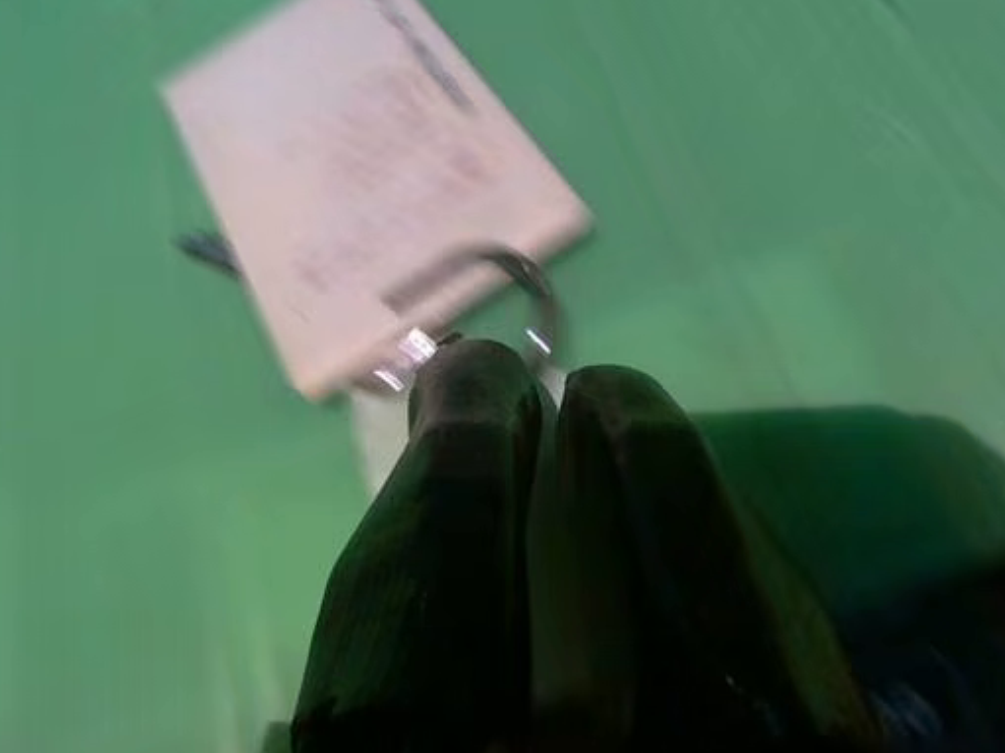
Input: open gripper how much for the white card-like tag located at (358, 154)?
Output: ~5.0 centimetres
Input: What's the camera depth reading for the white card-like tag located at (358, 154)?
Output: ~13.5 centimetres
